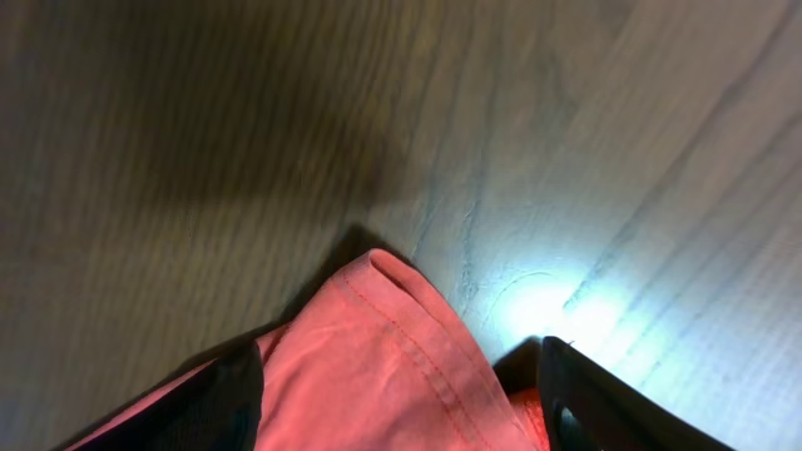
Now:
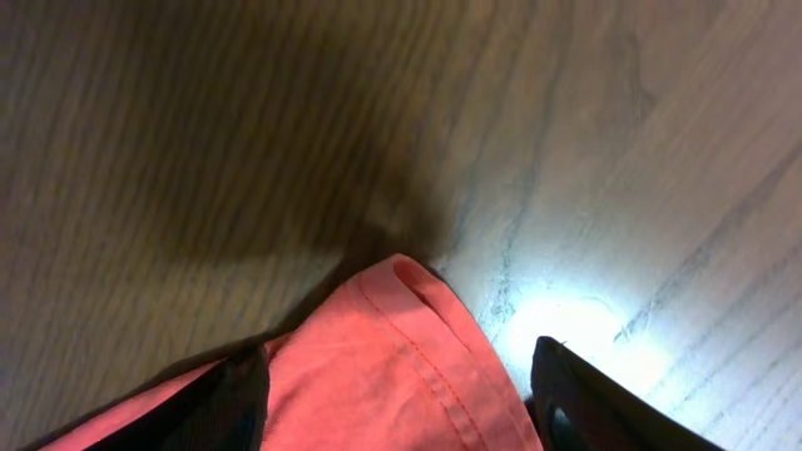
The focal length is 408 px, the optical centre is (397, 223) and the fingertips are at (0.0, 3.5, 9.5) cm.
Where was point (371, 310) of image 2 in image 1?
[356, 297]
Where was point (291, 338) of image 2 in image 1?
[290, 327]
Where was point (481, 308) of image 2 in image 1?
[450, 289]
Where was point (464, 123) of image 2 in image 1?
[421, 135]
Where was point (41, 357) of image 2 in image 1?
[79, 360]
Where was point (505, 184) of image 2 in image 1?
[460, 184]
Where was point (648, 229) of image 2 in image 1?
[582, 212]
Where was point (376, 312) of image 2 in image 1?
[360, 299]
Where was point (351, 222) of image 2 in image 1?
[334, 223]
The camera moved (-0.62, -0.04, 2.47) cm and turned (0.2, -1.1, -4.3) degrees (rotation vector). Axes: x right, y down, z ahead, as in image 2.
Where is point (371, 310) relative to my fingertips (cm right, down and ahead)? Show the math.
Match in image 1: (356, 297)
Lens distortion: small
Without the rotation = (356, 297) rotated by (-0.2, 1.1, 4.3) degrees = (358, 295)
Disparity in y = 295 - 310 = -15 px
Pixels from centre = 295 - 223 = 72 px
Depth = (focal length × move down - pixels from centre × move ahead) / disparity = (408 × (-0.04) - 72 × 2.47) / (-15) = (-16.32 - 177.84) / (-15) = -194.16 / (-15) = 12.9 cm
Right of the camera = (x - centre x) × depth / focal length = (371 - 397) × 12.9 / 408 = -0.8 cm
Down from the camera = (y - centre y) × depth / focal length = (310 - 223) × 12.9 / 408 = 2.8 cm
Offset = (right, down, depth) - fingertips = (-0.8, 2.8, 12.9) - (0.0, 3.5, 9.5) = (-0.8, -0.7, 3.4) cm
Is that point where the fingertips would close? no
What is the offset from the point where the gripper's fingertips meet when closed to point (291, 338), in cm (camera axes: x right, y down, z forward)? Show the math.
Match in image 1: (290, 327)
Lens distortion: small
Without the rotation = (290, 327) rotated by (-0.2, 1.1, 4.3) degrees = (291, 320)
Disparity in y = 320 - 338 = -18 px
Pixels from centre = 320 - 223 = 97 px
Depth = (focal length × move down - pixels from centre × move ahead) / disparity = (408 × (-0.04) - 97 × 2.47) / (-18) = (-16.32 - 239.59) / (-18) = -255.91 / (-18) = 14.2 cm
Right of the camera = (x - centre x) × depth / focal length = (291 - 397) × 14.2 / 408 = -3.7 cm
Down from the camera = (y - centre y) × depth / focal length = (338 - 223) × 14.2 / 408 = 4.0 cm
Offset = (right, down, depth) - fingertips = (-3.7, 4.0, 14.2) - (0.0, 3.5, 9.5) = (-3.7, 0.5, 4.7) cm
Is that point where the fingertips would close? no
